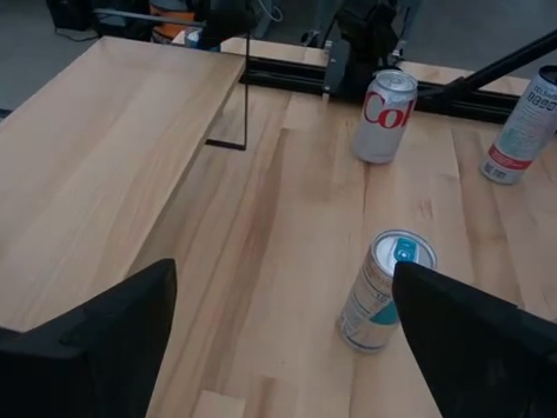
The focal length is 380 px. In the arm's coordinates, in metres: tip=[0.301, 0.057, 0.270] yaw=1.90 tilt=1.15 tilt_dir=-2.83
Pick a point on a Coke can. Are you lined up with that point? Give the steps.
Coke can: pixel (392, 88)
Going straight down, the gripper lands: below the picture
Gap right in the picture ≈ 0.162 m
Gap up in the picture ≈ 0.399 m
Picture right, in the arm's axes = (cos(yaw), sin(yaw)) = (cos(1.90), sin(1.90)) = (-0.323, 0.946)
Picture up, in the arm's axes = (-sin(yaw), cos(yaw)) = (-0.946, -0.323)
Move = gap right × picture right + gap up × picture up = 0.162 × (-0.323, 0.946) + 0.399 × (-0.946, -0.323) = (-0.430, 0.024) m
New position = tip + move = (0.301, 0.057) + (-0.430, 0.024) = (-0.129, 0.081) m
Distance to move = √((-0.430)² + 0.024²) = 0.431 m
Lined up (within 0.02 m)? 0.431 ≥ 0.02, so no
